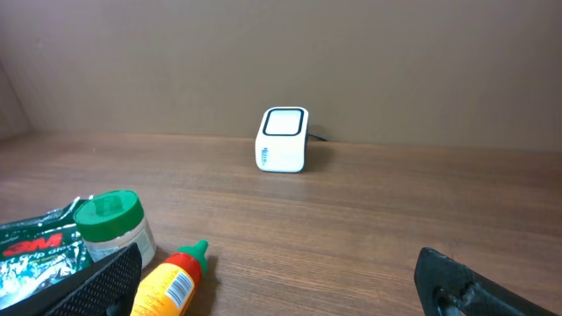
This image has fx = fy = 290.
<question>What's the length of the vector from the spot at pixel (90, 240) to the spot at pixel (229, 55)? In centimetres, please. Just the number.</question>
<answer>45.1</answer>
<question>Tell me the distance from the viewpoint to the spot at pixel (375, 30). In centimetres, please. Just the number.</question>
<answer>51.5</answer>
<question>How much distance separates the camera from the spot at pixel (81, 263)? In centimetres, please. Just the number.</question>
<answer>33.5</answer>
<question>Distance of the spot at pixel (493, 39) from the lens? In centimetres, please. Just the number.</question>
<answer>47.3</answer>
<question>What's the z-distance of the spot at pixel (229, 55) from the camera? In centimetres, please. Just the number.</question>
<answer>61.3</answer>
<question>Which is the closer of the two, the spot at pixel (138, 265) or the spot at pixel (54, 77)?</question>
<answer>spot at pixel (138, 265)</answer>
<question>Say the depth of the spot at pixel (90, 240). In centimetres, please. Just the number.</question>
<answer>29.5</answer>
